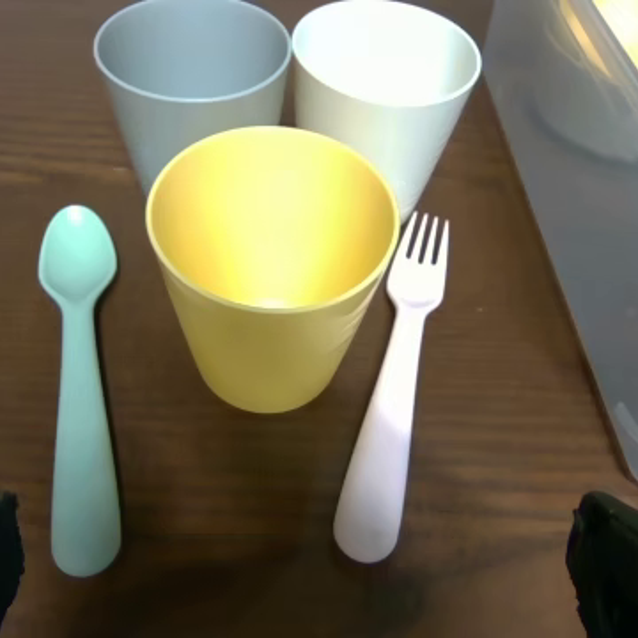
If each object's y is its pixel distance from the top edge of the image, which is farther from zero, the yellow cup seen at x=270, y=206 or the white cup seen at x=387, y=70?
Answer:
The yellow cup
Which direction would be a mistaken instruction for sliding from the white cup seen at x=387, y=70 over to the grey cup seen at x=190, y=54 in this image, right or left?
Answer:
Right
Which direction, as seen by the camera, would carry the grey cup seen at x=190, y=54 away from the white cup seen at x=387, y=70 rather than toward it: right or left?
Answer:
Left
